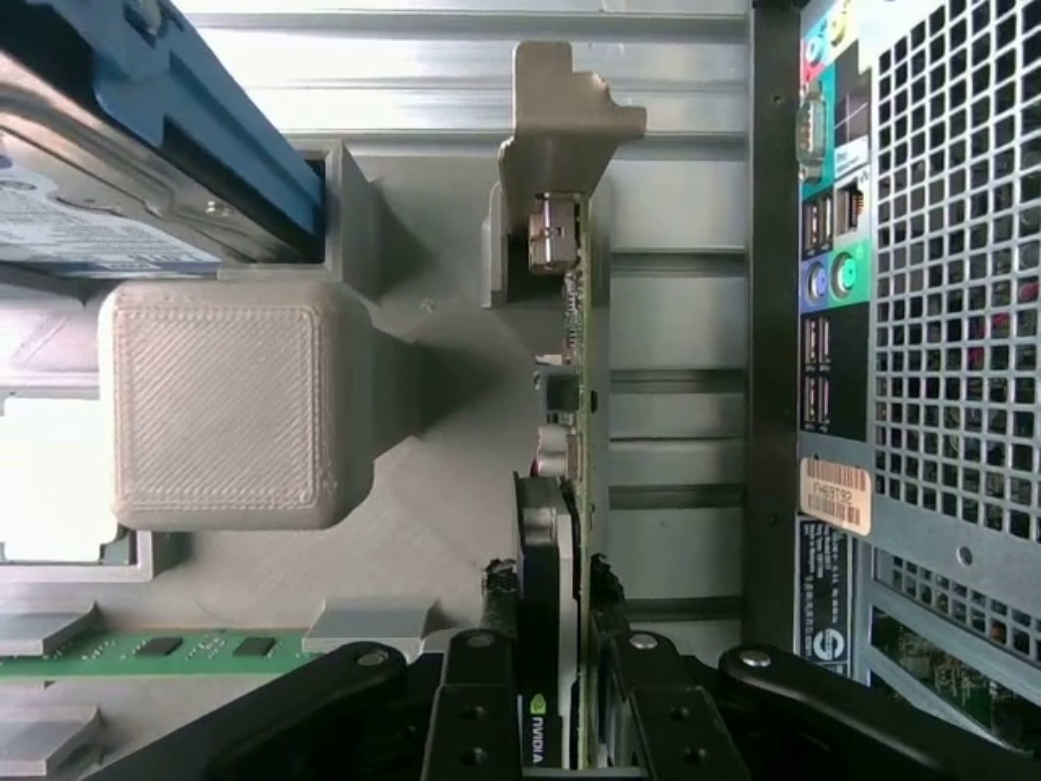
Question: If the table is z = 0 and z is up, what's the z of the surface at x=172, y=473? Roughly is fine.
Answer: 14 cm

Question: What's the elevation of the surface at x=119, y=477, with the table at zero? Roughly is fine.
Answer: 14 cm

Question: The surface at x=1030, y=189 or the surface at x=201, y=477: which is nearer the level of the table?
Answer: the surface at x=1030, y=189

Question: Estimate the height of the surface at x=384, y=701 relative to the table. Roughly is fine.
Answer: 12 cm

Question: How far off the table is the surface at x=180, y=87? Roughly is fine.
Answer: 11 cm

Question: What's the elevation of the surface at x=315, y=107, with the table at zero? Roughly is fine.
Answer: 0 cm

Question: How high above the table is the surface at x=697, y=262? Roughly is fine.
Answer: 0 cm

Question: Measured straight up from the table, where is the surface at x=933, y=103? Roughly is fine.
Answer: 8 cm

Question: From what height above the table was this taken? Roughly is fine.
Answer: 21 cm

